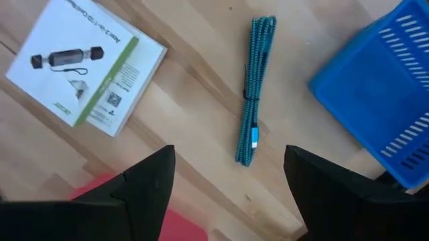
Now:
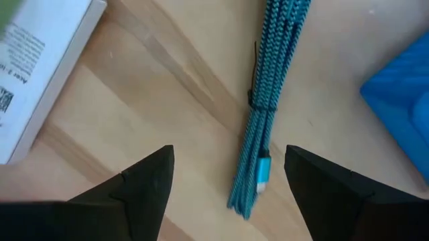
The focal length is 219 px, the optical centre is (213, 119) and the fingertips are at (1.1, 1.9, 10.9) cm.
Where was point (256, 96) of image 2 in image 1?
[247, 93]
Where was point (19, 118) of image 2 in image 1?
[123, 110]
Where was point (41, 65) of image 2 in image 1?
[136, 82]
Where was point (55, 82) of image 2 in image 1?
[140, 91]
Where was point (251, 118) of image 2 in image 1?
[245, 105]
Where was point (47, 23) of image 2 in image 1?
[141, 61]
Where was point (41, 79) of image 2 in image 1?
[136, 89]
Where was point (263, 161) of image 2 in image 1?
[253, 129]
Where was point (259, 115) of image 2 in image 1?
[250, 103]
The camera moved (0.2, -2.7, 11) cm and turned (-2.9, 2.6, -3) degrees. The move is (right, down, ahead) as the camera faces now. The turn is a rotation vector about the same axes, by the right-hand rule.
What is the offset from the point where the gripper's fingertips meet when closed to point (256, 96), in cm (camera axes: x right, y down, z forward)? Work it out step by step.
In image 1: (247, 93)
Lens distortion: small
With the camera's turn undone = (247, 93) rotated by (2.9, -2.6, 3) degrees = (239, 83)
Parallax in x = 239 − 256 = -17 px
Pixels from centre = 239 − 213 = 26 px
Depth = (focal length × move right − pixels from centre × move ahead) / parallax = (219 × 0.2 − 26 × 11) / (-17) = (43.8 − 286) / (-17) = -242.2 / (-17) = 14.2 cm
Right of the camera = (x − centre x) × depth / focal length = (256 − 213) × 14.2 / 219 = 2.8 cm
Down from the camera = (y − centre y) × depth / focal length = (96 − 119) × 14.2 / 219 = -1.5 cm
From the fingertips = (right, down, depth) − fingertips = (2.8, -1.5, 14.2) − (1.1, 1.9, 10.9) = (1.7, -3.4, 3.3) cm
Would the fingertips close on that exact spot? no
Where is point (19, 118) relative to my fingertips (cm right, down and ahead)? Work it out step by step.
In image 1: (123, 110)
Lens distortion: small
With the camera's turn undone = (123, 110) rotated by (2.9, -2.6, 3) degrees = (112, 93)
Parallax in x = 112 − 19 = 93 px
Pixels from centre = 112 − 213 = -101 px
Depth = (focal length × move right − pixels from centre × move ahead) / parallax = (219 × 0.2 − (-101) × 11) / 93 = (43.8 − (-1111)) / 93 = 1154.8 / 93 = 12.4 cm
Right of the camera = (x − centre x) × depth / focal length = (19 − 213) × 12.4 / 219 = -11.0 cm
Down from the camera = (y − centre y) × depth / focal length = (118 − 119) × 12.4 / 219 = -0.1 cm
From the fingertips = (right, down, depth) − fingertips = (-11.0, -0.1, 12.4) − (1.1, 1.9, 10.9) = (-12.1, -2.0, 1.5) cm
Would the fingertips close on that exact spot? no
